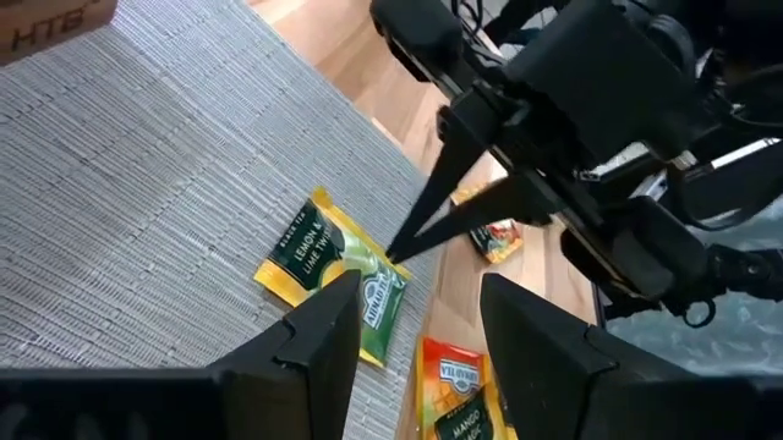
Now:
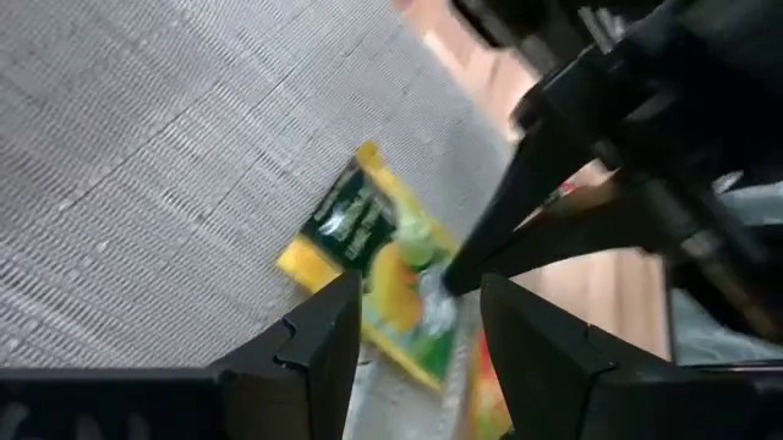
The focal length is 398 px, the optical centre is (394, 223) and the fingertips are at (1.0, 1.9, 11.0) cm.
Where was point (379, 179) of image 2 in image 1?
[329, 214]
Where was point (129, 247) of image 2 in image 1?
[165, 268]
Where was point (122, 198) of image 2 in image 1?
[162, 235]
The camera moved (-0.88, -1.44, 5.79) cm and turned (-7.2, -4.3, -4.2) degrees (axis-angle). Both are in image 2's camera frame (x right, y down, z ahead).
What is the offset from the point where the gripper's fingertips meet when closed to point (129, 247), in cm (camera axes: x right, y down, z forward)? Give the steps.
In image 1: (165, 268)
Lens distortion: small
Corrected for the turn = (165, 268) rotated by (7.2, 4.3, 4.2) degrees = (203, 202)
Disparity in x = 203 − 129 = 74 px
Pixels from centre = 203 − 394 = -191 px
Depth = (focal length × move right − pixels from centre × move ahead) ÷ disparity = (398 × (-0.88) − (-191) × 5.79) ÷ 74 = (-350.24 − (-1105.89)) ÷ 74 = 755.65 ÷ 74 = 10.2 cm
Right of the camera = (x − centre x) × depth ÷ focal length = (129 − 394) × 10.2 ÷ 398 = -6.8 cm
Down from the camera = (y − centre y) × depth ÷ focal length = (247 − 223) × 10.2 ÷ 398 = 0.6 cm
Offset = (right, down, depth) − fingertips = (-6.8, 0.6, 10.2) − (1.0, 1.9, 11.0) = (-7.8, -1.3, -0.8) cm
Would closing now pinch that exact spot? no
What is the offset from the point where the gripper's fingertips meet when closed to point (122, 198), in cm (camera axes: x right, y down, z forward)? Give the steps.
In image 1: (162, 235)
Lens distortion: small
Corrected for the turn = (162, 235) rotated by (7.2, 4.3, 4.2) degrees = (201, 170)
Disparity in x = 201 − 122 = 79 px
Pixels from centre = 201 − 394 = -193 px
Depth = (focal length × move right − pixels from centre × move ahead) ÷ disparity = (398 × (-0.88) − (-193) × 5.79) ÷ 79 = (-350.24 − (-1117.47)) ÷ 79 = 767.23 ÷ 79 = 9.7 cm
Right of the camera = (x − centre x) × depth ÷ focal length = (122 − 394) × 9.7 ÷ 398 = -6.6 cm
Down from the camera = (y − centre y) × depth ÷ focal length = (198 − 223) × 9.7 ÷ 398 = -0.6 cm
Offset = (right, down, depth) − fingertips = (-6.6, -0.6, 9.7) − (1.0, 1.9, 11.0) = (-7.6, -2.5, -1.3) cm
Would closing now pinch that exact spot? no
